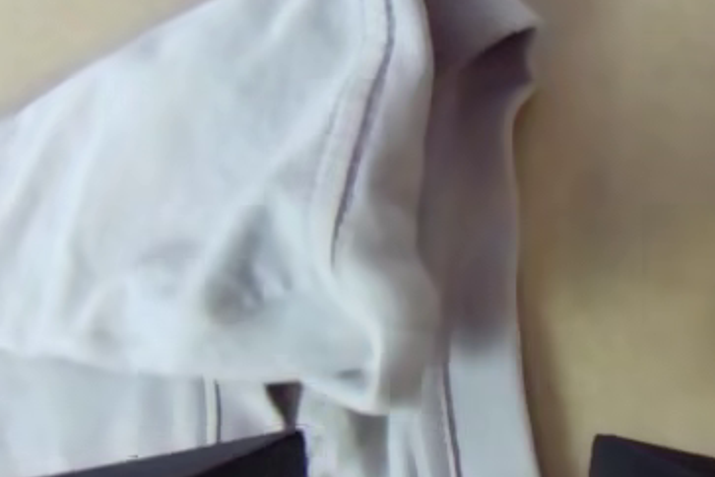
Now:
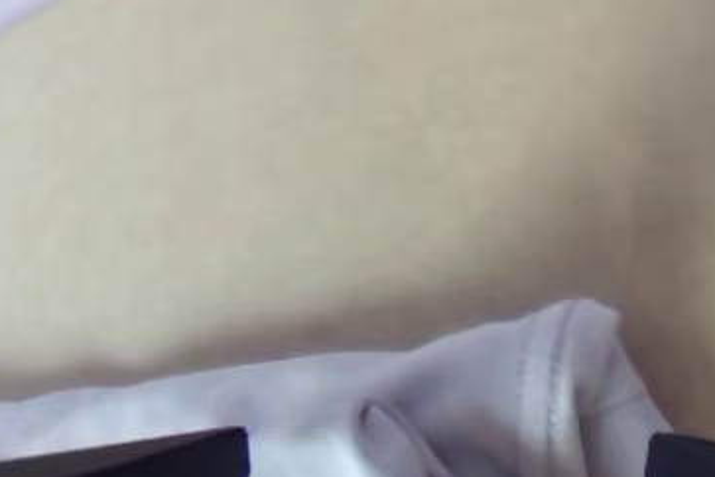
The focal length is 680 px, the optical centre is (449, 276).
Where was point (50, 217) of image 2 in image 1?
[41, 7]
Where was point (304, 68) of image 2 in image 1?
out of view
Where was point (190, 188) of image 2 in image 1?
out of view
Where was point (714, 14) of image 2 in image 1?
out of view
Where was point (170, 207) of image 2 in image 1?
out of view
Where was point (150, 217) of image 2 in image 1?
out of view
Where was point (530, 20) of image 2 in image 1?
out of view
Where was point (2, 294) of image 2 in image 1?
out of view
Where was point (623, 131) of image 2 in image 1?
out of view
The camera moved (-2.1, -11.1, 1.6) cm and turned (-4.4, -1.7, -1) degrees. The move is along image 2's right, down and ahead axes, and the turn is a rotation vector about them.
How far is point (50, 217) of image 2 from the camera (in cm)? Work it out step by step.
Same point in image 1: (41, 7)
Lens distortion: too large to triangulate
Estimated depth ≈ 20.6 cm
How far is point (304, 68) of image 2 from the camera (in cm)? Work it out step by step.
Same point in image 1: out of view, so can't triangulate
Estimated depth ≈ 18.3 cm
